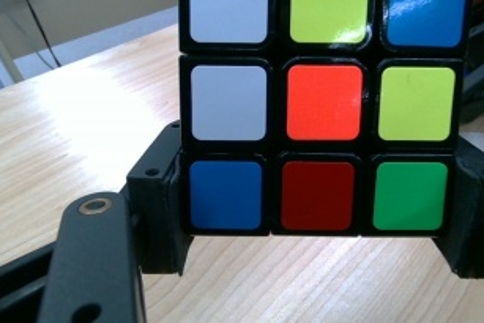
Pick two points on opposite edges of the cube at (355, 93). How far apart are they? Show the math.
Physical span ~ 6.1 cm
Edge pixels: (180, 91), (459, 95)
Apparent span = sqrt((459 - 180)**2 + (95 - 91)**2) = 279 px
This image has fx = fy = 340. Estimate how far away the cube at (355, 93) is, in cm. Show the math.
Distance = focal length * physical span / apparent span = 340 * 6.1 / 279 = 7.4 cm
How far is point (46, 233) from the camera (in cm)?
21.6
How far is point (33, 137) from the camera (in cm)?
30.3
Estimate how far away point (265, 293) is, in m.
0.174
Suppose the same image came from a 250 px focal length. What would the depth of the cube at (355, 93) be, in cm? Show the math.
Distance = focal length * physical span / apparent span = 250 * 6.1 / 279 = 5.5 cm
